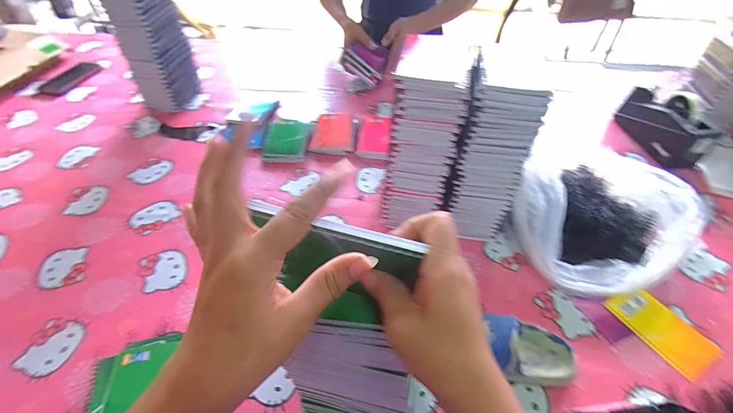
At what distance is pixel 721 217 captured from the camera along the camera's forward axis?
2.234ft

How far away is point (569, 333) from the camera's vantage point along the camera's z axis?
20.92 inches

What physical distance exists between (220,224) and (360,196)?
525 mm

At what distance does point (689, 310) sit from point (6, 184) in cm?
123.5

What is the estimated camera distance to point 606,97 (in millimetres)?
1067

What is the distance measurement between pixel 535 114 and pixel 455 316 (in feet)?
1.157

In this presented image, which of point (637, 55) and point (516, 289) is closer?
point (516, 289)

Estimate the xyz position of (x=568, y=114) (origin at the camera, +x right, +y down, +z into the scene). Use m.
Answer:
(0.591, -0.269, 1.078)

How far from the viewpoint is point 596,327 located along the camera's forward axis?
1.759 feet

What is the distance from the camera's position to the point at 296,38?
167.9cm

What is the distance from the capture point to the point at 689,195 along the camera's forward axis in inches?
23.89

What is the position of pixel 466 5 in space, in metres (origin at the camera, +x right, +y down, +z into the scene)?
(0.295, -0.596, 1.091)

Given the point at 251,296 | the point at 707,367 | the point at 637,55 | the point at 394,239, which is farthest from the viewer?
the point at 637,55

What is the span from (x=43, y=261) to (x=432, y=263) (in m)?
0.695

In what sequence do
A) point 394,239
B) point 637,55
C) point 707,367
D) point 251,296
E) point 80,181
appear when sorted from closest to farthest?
point 251,296
point 394,239
point 707,367
point 80,181
point 637,55

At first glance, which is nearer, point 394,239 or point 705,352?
point 394,239

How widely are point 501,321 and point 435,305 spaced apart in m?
0.316

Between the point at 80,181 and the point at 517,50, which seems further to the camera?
the point at 517,50

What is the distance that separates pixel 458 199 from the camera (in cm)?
59.3

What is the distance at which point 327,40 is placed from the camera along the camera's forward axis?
1.669 m

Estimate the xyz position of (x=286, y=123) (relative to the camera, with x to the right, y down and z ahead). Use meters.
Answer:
(-0.181, -0.186, 0.832)

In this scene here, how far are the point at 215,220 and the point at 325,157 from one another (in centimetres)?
61.1

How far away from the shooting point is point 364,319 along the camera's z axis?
0.288 metres
